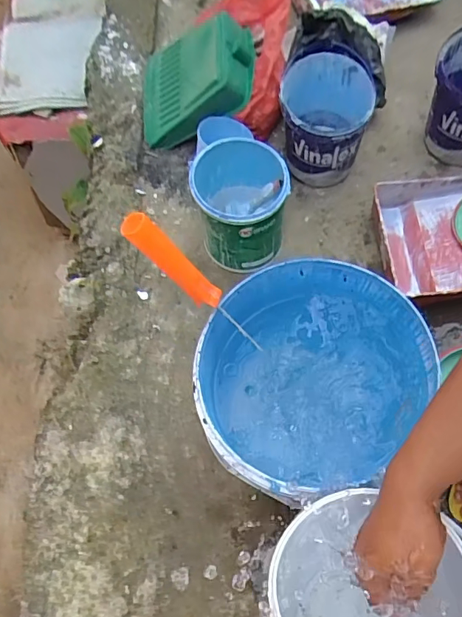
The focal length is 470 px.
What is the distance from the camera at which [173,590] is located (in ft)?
2.567

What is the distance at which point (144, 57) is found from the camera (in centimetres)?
137.2

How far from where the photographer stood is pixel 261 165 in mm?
1042

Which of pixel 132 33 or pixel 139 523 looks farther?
pixel 132 33

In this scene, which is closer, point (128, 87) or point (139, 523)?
point (139, 523)

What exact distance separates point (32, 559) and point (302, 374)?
591 mm

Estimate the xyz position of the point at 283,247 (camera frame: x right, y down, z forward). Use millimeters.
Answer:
(122, -121, 1063)

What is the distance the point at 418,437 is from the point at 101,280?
0.860m

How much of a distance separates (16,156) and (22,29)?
1.855 feet

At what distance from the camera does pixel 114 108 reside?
52.22 inches

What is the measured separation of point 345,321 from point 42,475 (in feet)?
2.034

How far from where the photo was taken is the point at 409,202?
1087 millimetres

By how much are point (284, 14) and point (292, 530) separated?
1077mm

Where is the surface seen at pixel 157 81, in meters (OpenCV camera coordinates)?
(-0.166, -0.534, 1.311)

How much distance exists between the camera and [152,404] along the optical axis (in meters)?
0.939

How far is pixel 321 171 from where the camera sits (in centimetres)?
111.1

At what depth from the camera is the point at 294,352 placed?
0.671 meters

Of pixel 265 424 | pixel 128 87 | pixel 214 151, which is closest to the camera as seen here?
pixel 265 424

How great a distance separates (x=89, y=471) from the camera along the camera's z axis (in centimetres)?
86.8

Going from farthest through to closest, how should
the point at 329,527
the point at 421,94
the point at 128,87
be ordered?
the point at 128,87 → the point at 421,94 → the point at 329,527

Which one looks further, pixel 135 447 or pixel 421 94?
pixel 421 94

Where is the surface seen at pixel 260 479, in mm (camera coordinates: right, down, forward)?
(36, 204, 524)

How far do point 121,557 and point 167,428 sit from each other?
0.248 meters
